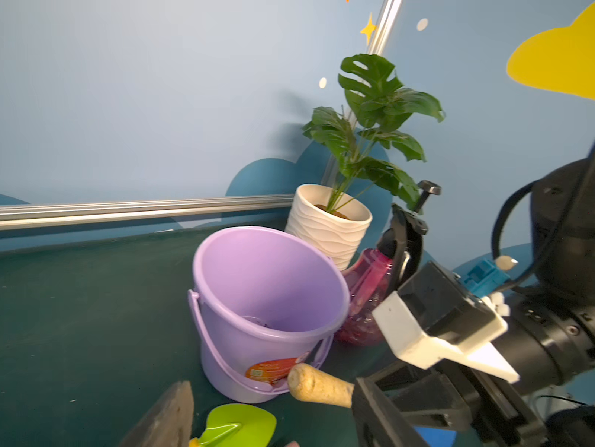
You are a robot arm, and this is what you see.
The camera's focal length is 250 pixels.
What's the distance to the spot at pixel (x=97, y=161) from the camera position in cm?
45.2 cm

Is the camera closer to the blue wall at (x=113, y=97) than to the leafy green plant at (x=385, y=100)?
yes

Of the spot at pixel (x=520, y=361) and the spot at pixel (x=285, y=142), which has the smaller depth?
the spot at pixel (x=520, y=361)

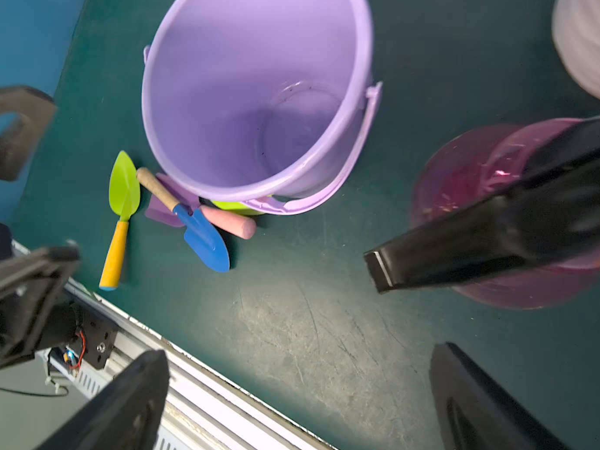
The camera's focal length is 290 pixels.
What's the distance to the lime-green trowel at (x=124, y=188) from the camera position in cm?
49.2 cm

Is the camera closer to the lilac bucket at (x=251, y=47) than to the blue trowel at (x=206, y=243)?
yes

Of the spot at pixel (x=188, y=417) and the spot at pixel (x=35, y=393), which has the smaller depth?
the spot at pixel (x=188, y=417)

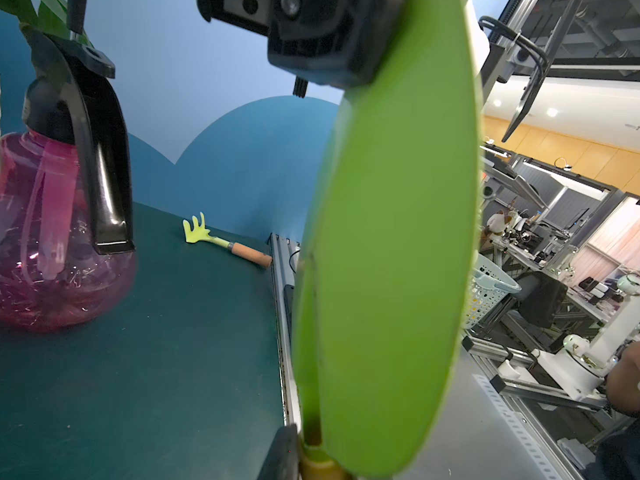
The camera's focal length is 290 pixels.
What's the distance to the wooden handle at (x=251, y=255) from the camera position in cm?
57.6 cm

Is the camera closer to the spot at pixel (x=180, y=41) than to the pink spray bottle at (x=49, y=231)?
no

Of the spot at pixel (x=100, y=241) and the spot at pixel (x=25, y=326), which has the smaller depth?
the spot at pixel (x=100, y=241)

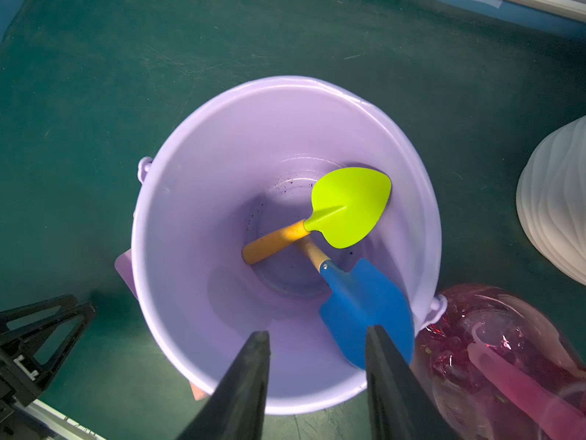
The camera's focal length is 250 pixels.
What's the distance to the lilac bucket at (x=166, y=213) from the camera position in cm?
19.4 cm

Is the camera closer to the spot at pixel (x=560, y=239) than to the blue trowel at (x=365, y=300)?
no

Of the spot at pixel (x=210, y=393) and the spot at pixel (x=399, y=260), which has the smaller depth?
the spot at pixel (x=210, y=393)

